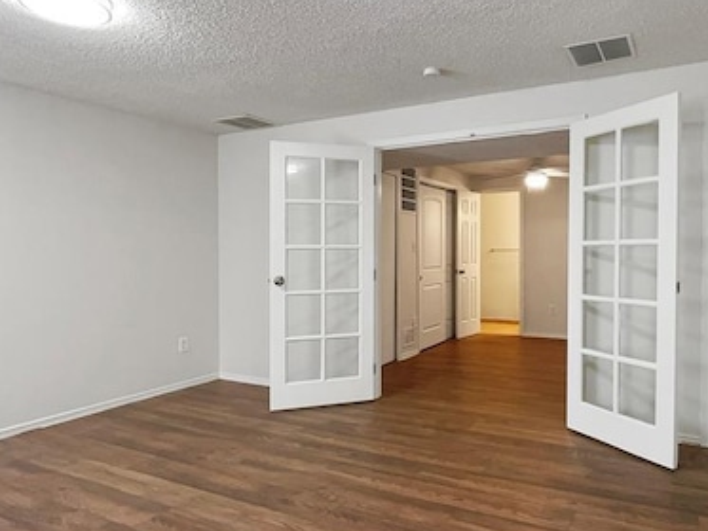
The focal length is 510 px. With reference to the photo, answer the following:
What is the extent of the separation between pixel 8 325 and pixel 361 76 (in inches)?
112

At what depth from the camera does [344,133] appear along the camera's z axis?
14.6 feet

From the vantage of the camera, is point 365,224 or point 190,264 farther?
point 190,264

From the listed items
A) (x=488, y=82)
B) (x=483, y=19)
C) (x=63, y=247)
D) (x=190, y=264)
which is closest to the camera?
(x=483, y=19)

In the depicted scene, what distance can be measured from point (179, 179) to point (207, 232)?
53 cm

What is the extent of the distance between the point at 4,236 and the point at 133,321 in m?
1.08

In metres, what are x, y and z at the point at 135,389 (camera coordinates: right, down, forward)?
(-1.73, 1.05, 4.51)

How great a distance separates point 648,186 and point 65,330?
4077 millimetres

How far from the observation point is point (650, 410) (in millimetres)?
2704

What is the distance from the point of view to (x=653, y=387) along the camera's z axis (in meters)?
2.68

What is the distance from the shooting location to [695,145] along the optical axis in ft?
9.19

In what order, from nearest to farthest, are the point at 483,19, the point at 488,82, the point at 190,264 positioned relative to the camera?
the point at 483,19
the point at 488,82
the point at 190,264

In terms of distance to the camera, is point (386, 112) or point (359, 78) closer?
point (359, 78)

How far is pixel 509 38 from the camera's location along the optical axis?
8.90 ft

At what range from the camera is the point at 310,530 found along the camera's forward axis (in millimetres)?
2171

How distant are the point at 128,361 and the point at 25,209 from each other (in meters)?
1.32

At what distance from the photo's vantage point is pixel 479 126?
3.74 m

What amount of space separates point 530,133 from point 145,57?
2.45 meters

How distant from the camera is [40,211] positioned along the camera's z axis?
400 centimetres

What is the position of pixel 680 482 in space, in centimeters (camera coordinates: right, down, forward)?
(165, 110, 228)

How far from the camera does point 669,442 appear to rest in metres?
2.42

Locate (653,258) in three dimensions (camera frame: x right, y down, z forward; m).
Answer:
(1.78, -0.04, 2.80)
